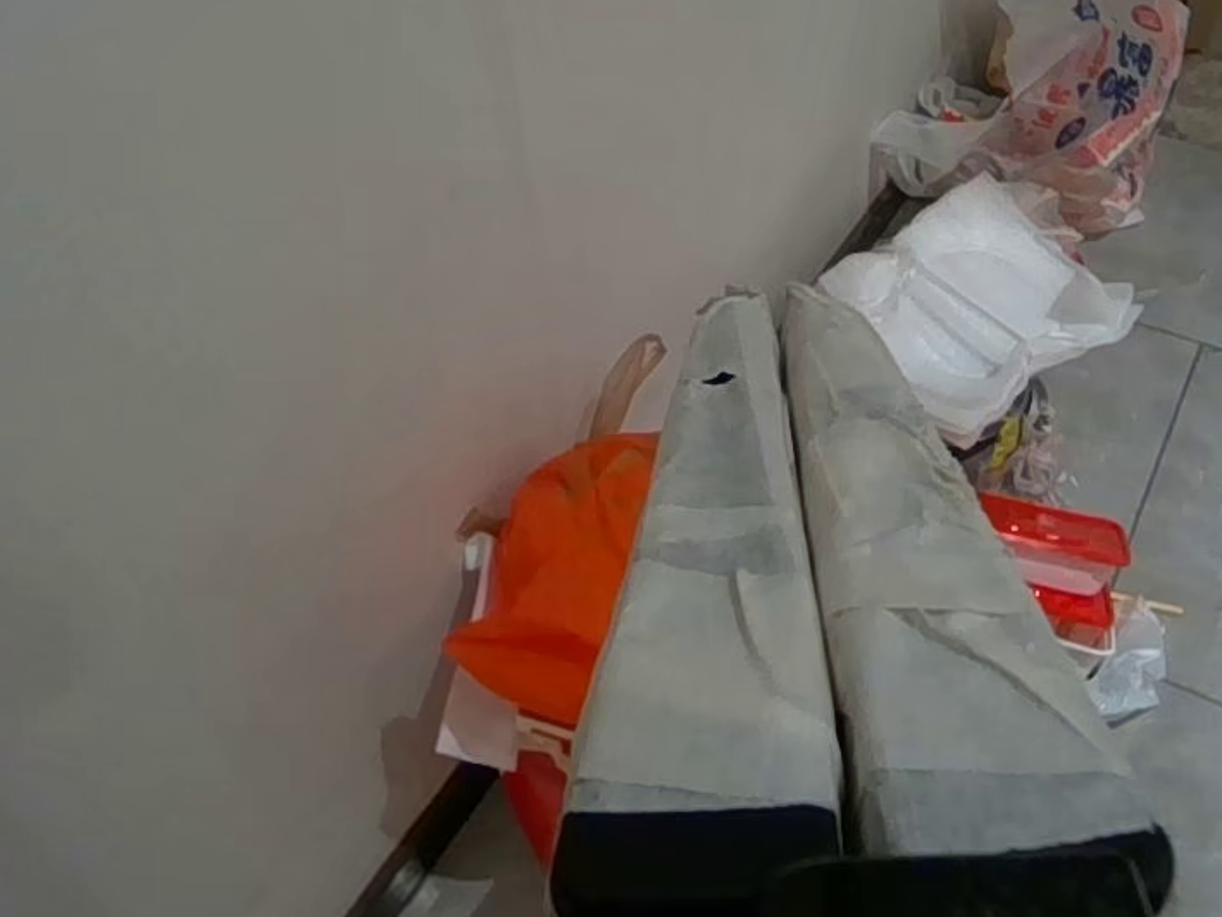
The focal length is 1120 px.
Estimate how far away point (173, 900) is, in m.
0.589
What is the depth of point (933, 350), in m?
1.000
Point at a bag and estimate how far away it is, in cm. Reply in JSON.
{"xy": [1093, 26], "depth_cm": 116.5}
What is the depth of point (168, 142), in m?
0.431
